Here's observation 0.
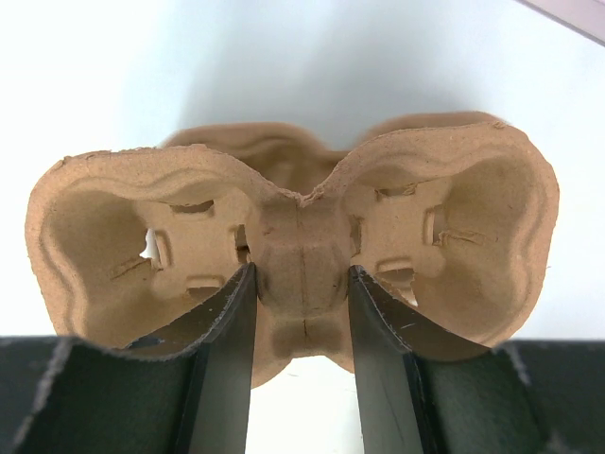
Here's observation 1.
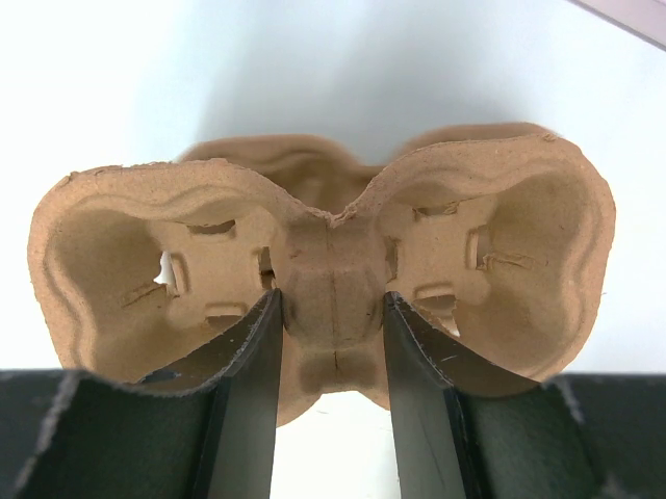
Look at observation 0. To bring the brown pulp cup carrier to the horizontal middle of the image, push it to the left.
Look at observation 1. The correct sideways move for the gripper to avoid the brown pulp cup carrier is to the left.
